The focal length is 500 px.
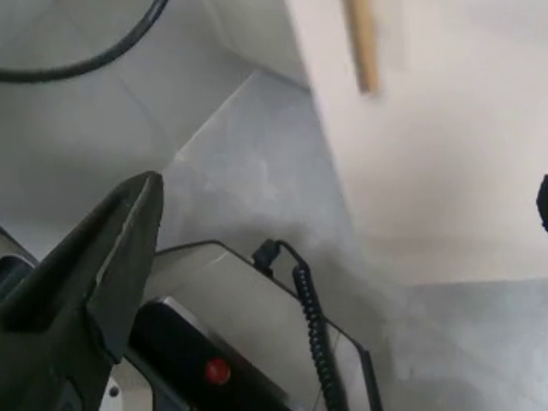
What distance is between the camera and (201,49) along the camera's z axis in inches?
36.71

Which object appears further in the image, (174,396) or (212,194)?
(212,194)

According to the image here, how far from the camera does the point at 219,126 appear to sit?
990mm

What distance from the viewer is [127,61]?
86.3cm

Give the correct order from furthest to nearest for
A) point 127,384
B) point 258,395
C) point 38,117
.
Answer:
point 38,117
point 258,395
point 127,384

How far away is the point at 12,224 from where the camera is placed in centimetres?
87.0

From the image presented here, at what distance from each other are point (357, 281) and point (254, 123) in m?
0.382

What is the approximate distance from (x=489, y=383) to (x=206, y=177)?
604mm

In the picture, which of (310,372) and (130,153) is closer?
(310,372)

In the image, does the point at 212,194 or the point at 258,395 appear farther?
the point at 212,194

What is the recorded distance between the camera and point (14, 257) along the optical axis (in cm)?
43.1

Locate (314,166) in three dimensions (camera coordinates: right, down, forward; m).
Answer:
(0.077, -0.070, 0.884)

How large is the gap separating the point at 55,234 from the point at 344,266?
0.536 meters

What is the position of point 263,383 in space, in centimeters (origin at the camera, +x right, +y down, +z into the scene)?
(-1.0, 21.1, 59.1)

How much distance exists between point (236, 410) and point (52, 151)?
530 millimetres

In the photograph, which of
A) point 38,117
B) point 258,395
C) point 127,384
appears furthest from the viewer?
point 38,117

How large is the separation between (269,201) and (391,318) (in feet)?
0.977

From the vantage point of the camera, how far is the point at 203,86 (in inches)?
38.83

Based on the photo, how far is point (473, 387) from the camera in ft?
2.151

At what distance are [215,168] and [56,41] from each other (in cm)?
34.1

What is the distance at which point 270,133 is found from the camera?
942 millimetres

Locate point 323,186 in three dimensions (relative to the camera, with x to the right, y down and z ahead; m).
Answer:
(0.091, -0.034, 0.862)

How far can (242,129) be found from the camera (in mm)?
970
